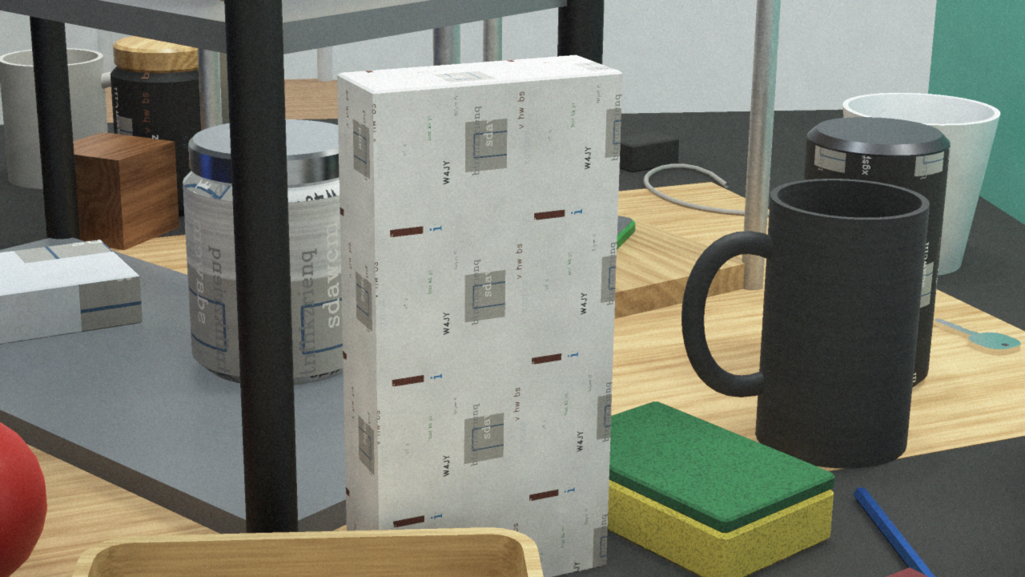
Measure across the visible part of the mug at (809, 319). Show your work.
Actual span ~ 10.0 cm
Edges: (681, 308), (917, 330)
Apparent span = sqrt((917 - 681)**2 + (330 - 308)**2) = 237 px
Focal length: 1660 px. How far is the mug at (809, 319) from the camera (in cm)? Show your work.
Distance = focal length * actual span / apparent span = 1660 * 10.0 / 237 = 70.0 cm
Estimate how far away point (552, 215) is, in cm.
57.0
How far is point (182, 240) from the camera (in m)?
1.020
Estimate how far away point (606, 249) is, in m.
0.583
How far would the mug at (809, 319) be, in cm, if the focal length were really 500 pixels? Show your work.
Distance = focal length * actual span / apparent span = 500 * 10.0 / 237 = 21.1 cm
